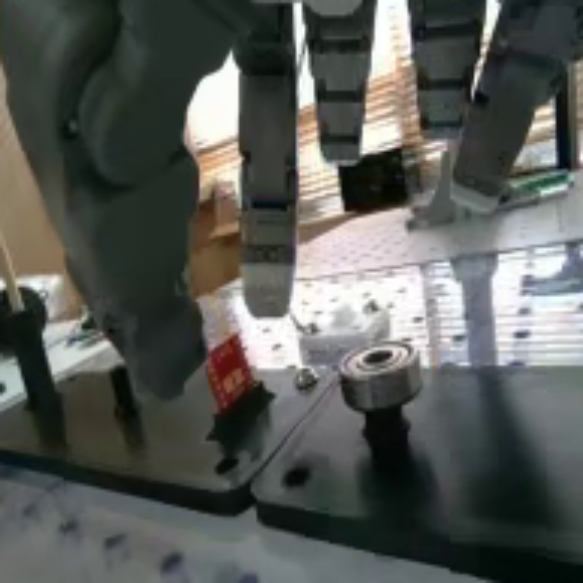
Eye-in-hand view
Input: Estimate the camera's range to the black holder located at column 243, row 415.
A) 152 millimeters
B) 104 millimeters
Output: A)
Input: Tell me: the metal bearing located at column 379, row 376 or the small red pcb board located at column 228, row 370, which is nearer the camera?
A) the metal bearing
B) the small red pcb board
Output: A)
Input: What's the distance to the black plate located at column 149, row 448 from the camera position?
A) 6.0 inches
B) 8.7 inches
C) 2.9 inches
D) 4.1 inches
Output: A)
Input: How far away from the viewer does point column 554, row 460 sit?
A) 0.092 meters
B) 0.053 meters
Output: A)
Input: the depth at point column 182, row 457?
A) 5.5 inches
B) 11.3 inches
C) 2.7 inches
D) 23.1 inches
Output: A)
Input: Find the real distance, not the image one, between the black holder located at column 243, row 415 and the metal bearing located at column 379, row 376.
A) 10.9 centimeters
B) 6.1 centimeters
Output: B)
